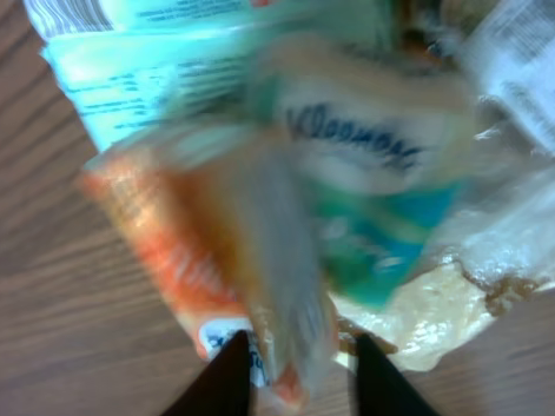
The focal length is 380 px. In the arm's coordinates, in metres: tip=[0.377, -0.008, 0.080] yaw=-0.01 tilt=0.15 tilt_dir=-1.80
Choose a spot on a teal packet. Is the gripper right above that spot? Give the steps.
Teal packet: at (374, 113)
Spot straight below the gripper: (314, 183)
Error right in the picture ≈ 0.015 m
Error up in the picture ≈ 0.049 m
Picture right, in the arm's axes = (cos(yaw), sin(yaw)) = (cos(-0.01), sin(-0.01)) = (1.000, -0.010)
Picture up, in the arm's axes = (-sin(yaw), cos(yaw)) = (0.010, 1.000)
Move = error right × picture right + error up × picture up = 0.015 × (1.000, -0.010) + 0.049 × (0.010, 1.000) = (0.015, 0.049) m
New position = tip + move = (0.377, -0.008) + (0.015, 0.049) = (0.392, 0.041) m
Length of the move = √(0.015² + 0.049²) = 0.051 m
Lined up (within 0.02 m)? 0.051 ≥ 0.02, so no
